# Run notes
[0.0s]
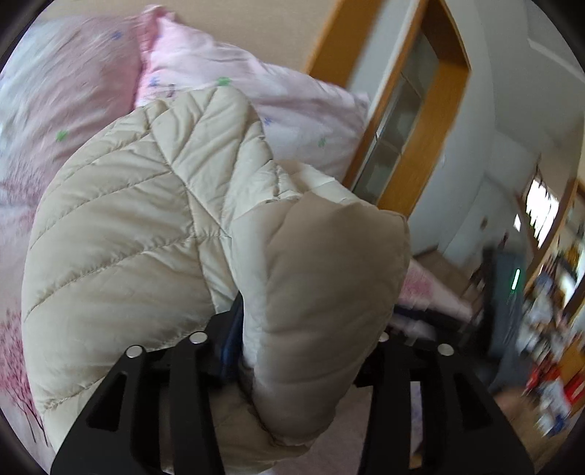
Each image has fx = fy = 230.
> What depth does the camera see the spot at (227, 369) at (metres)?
About 0.064 meters.
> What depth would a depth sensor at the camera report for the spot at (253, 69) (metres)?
Estimated at 0.295 meters.
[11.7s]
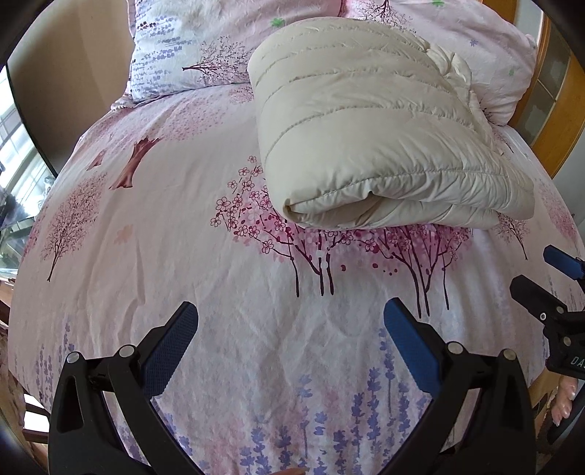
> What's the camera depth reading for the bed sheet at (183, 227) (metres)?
I'd say 0.159 meters.
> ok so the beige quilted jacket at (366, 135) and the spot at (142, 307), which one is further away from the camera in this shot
The spot at (142, 307) is farther.
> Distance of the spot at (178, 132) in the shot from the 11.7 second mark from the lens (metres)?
The spot at (178, 132) in the shot from the 11.7 second mark sits about 0.233 meters away.
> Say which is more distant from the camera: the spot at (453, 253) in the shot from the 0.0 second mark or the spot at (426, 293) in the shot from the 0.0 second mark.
Farther: the spot at (453, 253) in the shot from the 0.0 second mark
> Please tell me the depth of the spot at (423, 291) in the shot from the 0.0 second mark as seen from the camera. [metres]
The camera is 0.450 meters from the spot at (423, 291) in the shot from the 0.0 second mark.
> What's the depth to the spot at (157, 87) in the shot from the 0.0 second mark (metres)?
It's about 0.268 meters away.
